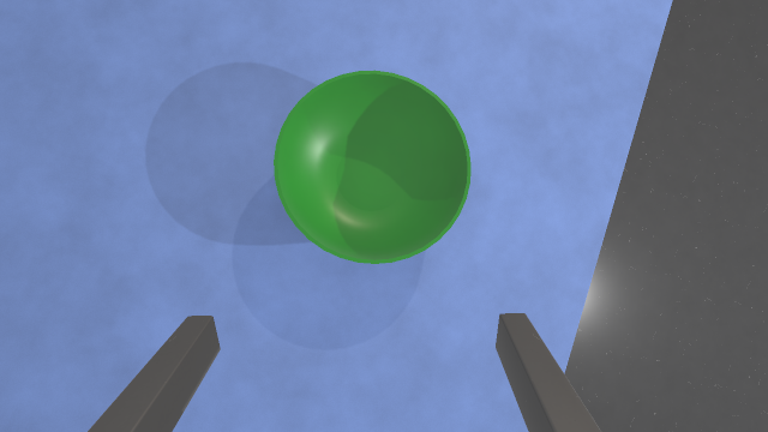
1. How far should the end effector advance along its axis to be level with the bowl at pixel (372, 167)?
About 23.6 centimeters
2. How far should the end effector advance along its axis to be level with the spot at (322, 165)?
About 22.9 centimeters
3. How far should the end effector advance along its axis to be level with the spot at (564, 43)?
About 32.3 centimeters
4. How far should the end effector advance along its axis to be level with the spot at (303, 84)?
About 27.1 centimeters
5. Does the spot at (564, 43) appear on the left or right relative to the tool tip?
Right
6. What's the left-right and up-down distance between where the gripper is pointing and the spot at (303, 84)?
Left by 6.8 centimeters / up by 6.3 centimeters
